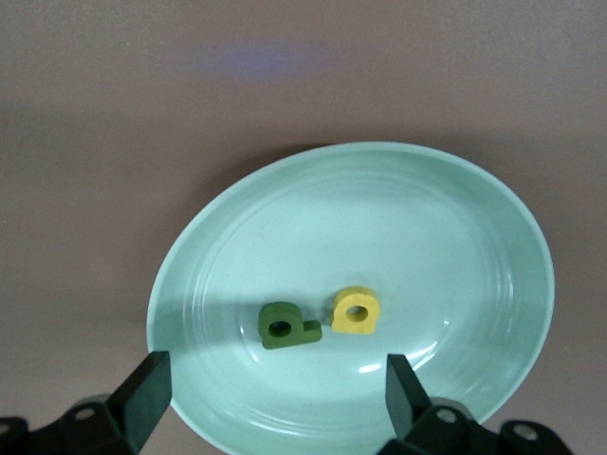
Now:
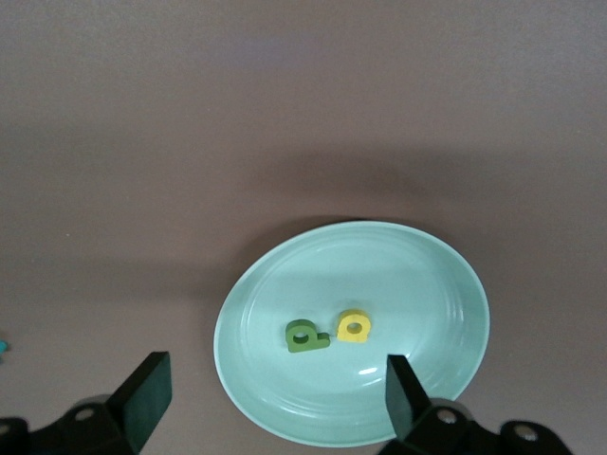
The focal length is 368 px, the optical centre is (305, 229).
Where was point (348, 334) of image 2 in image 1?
[348, 322]
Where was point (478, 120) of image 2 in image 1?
out of view
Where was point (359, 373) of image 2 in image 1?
[364, 375]
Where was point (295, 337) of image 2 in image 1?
[272, 328]
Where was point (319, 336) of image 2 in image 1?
[306, 325]
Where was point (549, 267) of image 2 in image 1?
out of view
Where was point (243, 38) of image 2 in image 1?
out of view
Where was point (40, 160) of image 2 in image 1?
out of view
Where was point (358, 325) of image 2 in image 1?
[363, 310]
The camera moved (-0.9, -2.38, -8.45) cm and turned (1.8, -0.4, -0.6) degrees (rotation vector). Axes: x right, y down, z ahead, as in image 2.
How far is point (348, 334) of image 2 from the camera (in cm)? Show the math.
In image 1: (348, 322)
Lens distortion: small
With the camera's turn undone = (348, 322) rotated by (-1.8, 0.4, 0.6) degrees = (350, 335)
Parallax in x = 350 - 348 = 2 px, too small to triangulate
Depth: about 27.5 cm
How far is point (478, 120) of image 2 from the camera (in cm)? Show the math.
In image 1: out of view, so can't triangulate
Depth: about 23.5 cm
